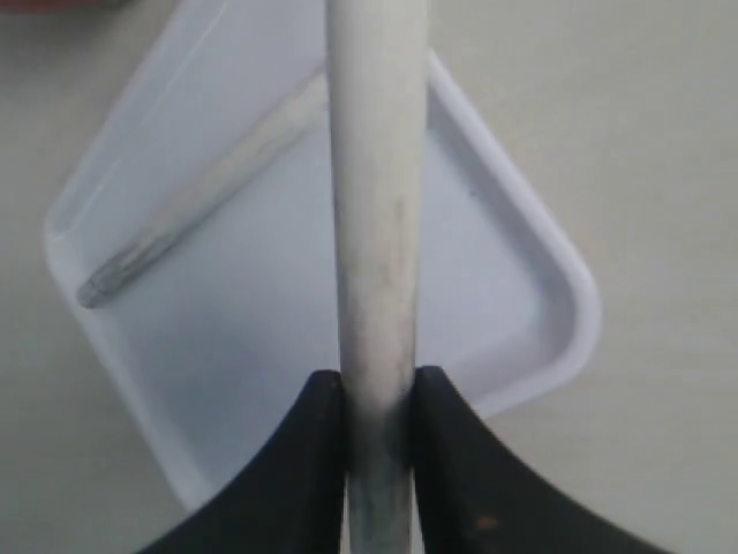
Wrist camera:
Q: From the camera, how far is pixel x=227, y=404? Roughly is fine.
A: That's 12 inches.
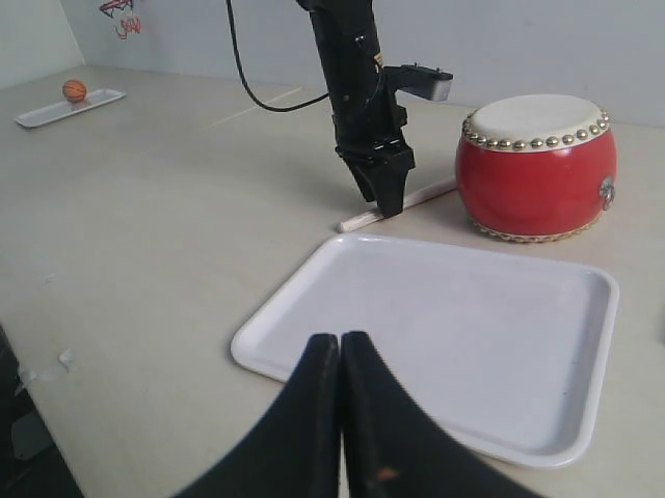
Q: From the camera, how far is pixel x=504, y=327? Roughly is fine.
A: That's 15 inches.
